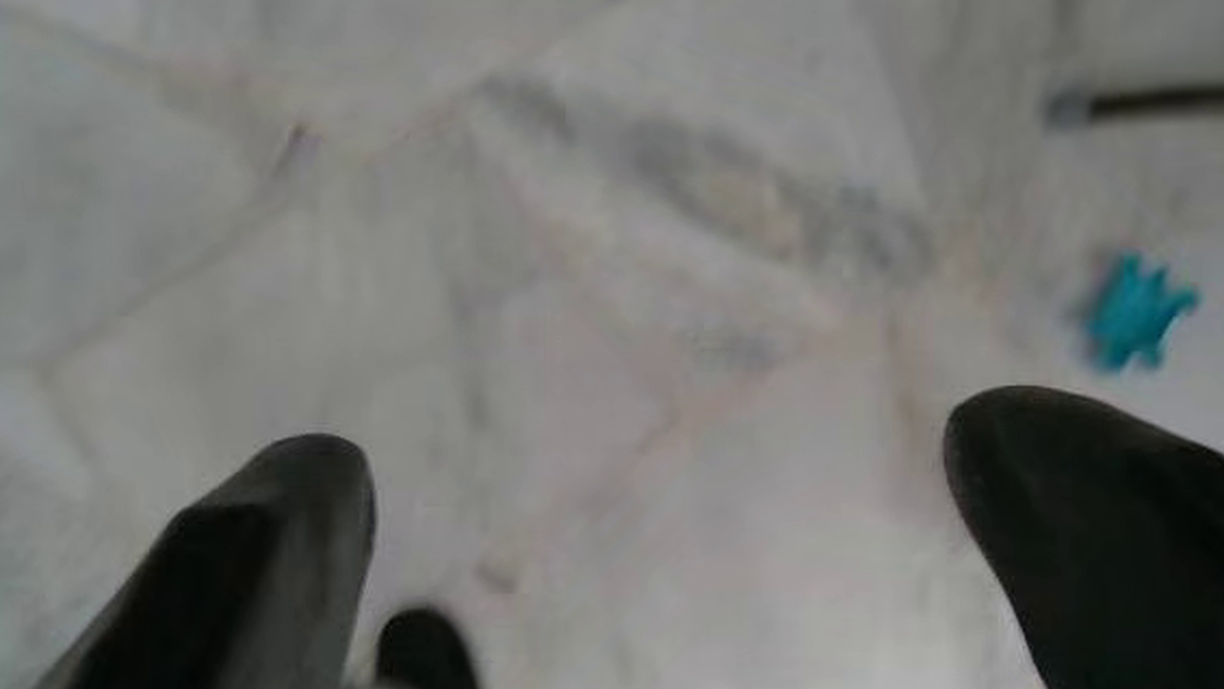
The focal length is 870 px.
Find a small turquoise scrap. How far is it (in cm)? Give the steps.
Location: (1136, 310)
Opposite edges: (1113, 370), (1165, 268)
Span in pixels = √((1165 - 1113)² + (370 - 268)²) = 114 px
Real span ≈ 9.2 cm
Depth = focal length × real span / span in pixels = 870 × 9.2 / 114 = 70.2 cm
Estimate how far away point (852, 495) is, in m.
0.661
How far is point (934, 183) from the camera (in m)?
0.688
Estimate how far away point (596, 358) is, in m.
0.669
